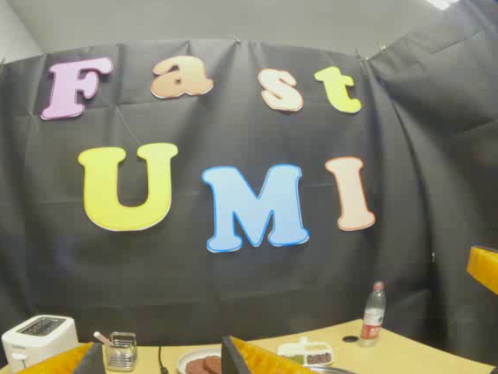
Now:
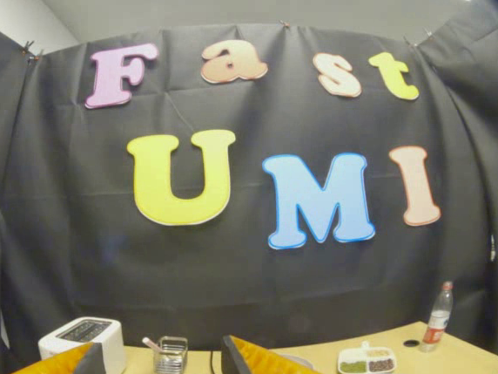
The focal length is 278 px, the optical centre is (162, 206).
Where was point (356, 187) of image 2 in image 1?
[291, 195]
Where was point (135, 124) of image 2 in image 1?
[86, 136]
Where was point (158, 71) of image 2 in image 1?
[110, 85]
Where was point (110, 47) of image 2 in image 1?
[68, 60]
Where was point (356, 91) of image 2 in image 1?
[297, 105]
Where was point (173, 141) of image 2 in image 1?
[120, 153]
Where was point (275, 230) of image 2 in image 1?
[213, 235]
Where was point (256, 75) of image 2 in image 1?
[202, 91]
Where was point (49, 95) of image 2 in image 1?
[7, 105]
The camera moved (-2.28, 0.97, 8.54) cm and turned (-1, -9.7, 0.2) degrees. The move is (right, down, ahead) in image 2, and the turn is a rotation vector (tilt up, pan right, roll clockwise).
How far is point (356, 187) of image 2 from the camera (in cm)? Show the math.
Match in image 1: (291, 195)
Lens distortion: too large to triangulate
Estimated depth ≈ 76.7 cm
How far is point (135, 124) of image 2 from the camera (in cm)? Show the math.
Match in image 1: (86, 136)
Lens distortion: too large to triangulate
Estimated depth ≈ 93.6 cm
